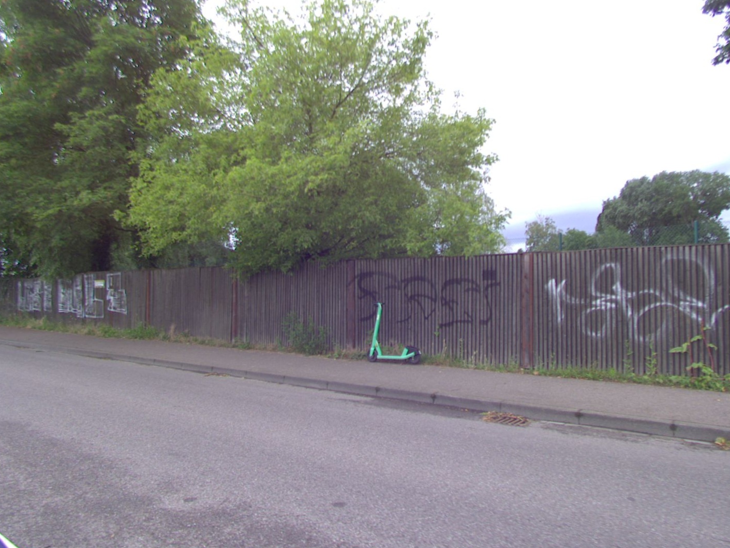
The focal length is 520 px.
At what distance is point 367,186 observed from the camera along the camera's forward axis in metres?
11.7

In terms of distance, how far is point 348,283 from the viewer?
11467 millimetres

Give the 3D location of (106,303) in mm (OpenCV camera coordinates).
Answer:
(-8646, 942, 17642)

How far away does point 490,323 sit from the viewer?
31.0ft

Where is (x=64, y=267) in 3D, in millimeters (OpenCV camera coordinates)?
(-10848, -229, 19110)

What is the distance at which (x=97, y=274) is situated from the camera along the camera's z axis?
2132cm

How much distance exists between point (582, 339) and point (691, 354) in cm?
157

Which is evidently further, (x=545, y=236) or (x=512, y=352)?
(x=545, y=236)

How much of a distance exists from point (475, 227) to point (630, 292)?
290cm

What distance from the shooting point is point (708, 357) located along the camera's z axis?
7.38m

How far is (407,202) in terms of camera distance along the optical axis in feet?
36.2

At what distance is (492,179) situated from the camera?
1382 cm

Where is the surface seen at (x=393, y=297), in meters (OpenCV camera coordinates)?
(0.61, 0.47, 10.71)

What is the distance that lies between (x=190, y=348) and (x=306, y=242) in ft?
17.4

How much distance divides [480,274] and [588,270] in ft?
6.38

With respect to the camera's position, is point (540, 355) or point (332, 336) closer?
point (540, 355)

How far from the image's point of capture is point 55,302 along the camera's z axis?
67.0 feet

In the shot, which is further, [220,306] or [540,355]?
[220,306]

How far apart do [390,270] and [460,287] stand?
1.62 meters

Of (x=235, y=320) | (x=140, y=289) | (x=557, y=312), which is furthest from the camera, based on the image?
(x=140, y=289)

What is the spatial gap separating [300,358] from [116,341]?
24.7ft

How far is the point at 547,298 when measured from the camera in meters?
8.79

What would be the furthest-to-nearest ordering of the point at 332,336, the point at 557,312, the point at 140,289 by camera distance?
the point at 140,289 > the point at 332,336 > the point at 557,312
